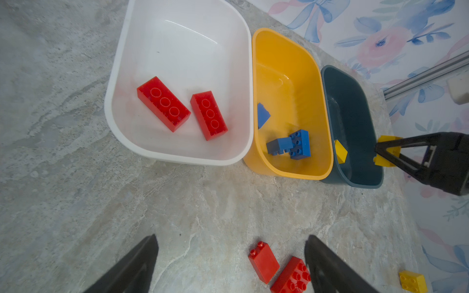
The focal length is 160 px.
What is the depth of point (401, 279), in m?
0.394
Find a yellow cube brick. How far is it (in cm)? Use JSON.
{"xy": [380, 161], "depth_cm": 28.3}
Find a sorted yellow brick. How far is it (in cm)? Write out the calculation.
Pixel: (341, 151)
Opposite edges: (339, 141), (344, 162)
Size in pixels = sqrt((344 - 339)^2 + (162 - 141)^2) = 22 px
Real size: about 4.4 cm
Depth = focal length * real size / size in pixels = 160 * 4.4 / 22 = 32.0 cm
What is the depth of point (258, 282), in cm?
24.1
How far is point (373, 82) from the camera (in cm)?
63.4
